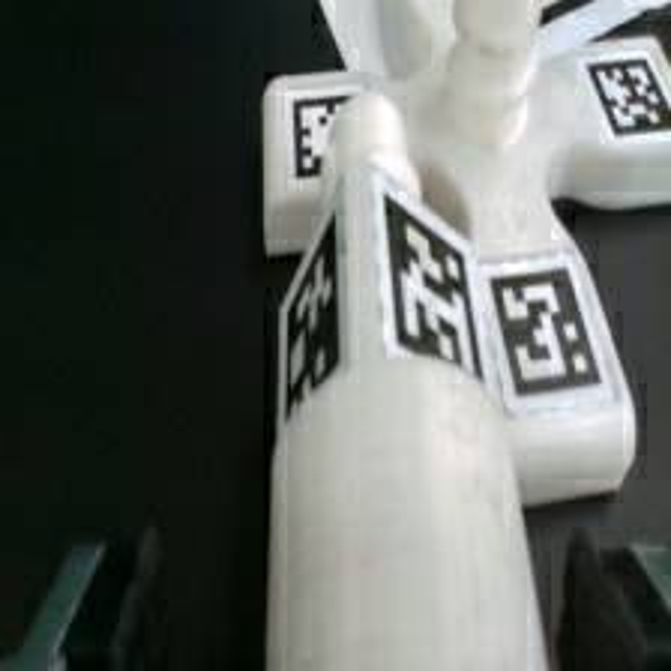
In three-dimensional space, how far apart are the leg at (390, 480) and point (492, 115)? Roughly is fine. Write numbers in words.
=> Eight centimetres
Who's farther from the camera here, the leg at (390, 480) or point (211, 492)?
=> Point (211, 492)
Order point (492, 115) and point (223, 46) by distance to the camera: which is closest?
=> Point (492, 115)
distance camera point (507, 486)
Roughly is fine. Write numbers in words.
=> Seven centimetres
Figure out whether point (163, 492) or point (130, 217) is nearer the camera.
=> Point (163, 492)
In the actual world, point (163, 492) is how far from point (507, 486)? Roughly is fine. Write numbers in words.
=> Eight centimetres
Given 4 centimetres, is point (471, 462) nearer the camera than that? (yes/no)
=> No
